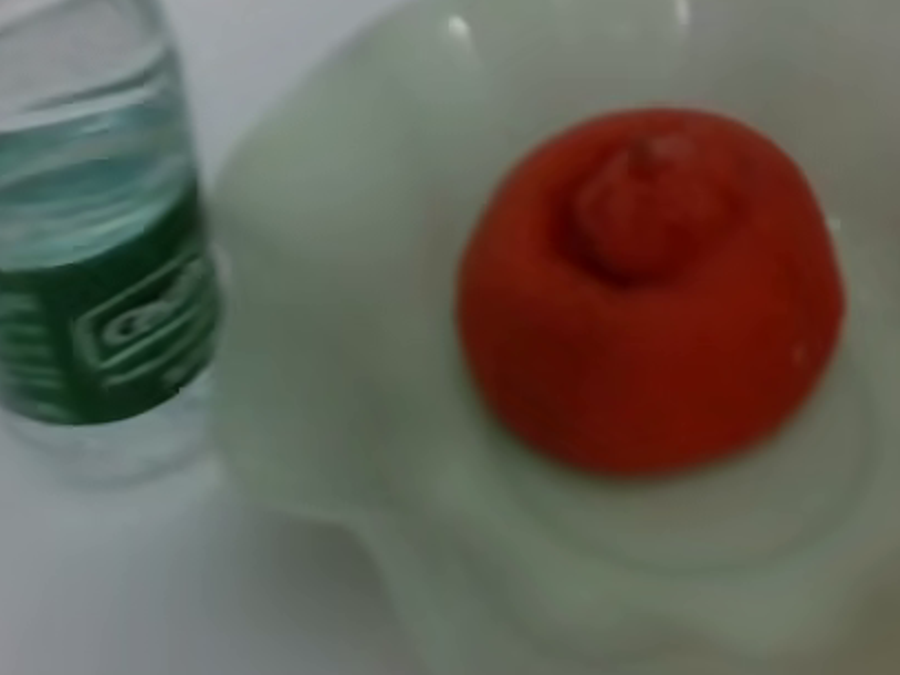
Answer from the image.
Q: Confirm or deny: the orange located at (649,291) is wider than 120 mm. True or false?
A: false
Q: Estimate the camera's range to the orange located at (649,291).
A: 278 mm
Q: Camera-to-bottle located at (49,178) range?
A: 240 mm
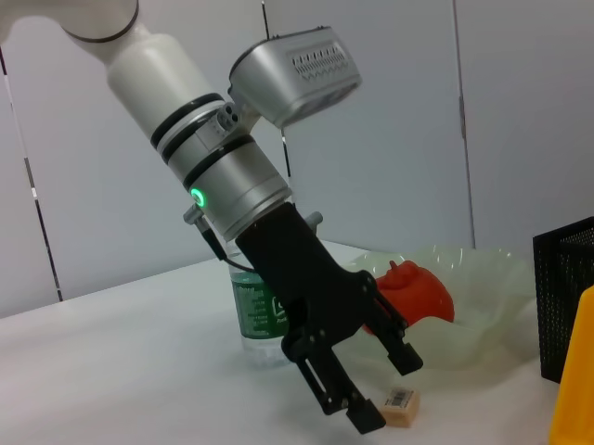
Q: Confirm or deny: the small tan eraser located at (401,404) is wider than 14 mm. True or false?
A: true
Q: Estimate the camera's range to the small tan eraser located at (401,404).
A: 395 mm
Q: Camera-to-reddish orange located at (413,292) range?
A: 501 mm
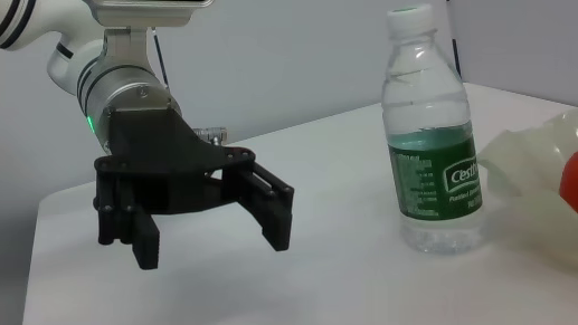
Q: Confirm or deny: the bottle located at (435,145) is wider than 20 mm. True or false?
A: true
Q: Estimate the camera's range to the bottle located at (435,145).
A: 468 mm
